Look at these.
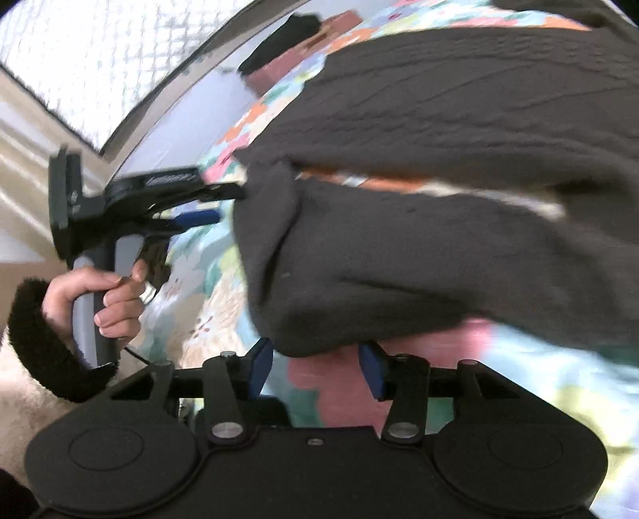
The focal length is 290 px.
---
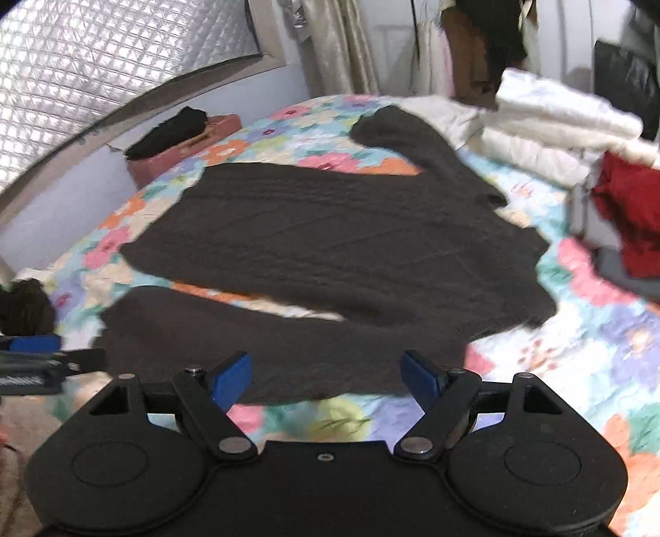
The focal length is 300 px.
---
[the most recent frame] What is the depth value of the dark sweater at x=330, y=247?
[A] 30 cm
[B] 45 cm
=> B
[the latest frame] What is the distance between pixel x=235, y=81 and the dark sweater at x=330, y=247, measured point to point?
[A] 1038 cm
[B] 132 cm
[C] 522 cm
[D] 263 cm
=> B
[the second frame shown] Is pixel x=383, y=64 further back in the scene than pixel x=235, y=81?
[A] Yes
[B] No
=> A
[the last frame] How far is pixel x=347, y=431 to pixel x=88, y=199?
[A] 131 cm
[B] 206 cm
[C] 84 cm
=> A
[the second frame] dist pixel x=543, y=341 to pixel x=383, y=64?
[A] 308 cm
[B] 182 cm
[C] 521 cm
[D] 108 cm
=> B
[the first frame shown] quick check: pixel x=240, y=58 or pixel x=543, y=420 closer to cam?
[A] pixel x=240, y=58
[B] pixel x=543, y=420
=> B
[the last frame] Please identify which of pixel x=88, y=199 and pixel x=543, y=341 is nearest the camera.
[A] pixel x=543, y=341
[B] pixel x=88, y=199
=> A
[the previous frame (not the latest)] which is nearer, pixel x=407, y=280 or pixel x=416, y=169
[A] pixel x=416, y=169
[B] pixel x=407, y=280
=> B
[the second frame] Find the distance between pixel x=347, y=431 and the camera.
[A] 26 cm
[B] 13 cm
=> A
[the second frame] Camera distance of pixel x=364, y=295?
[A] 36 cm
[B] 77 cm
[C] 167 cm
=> A
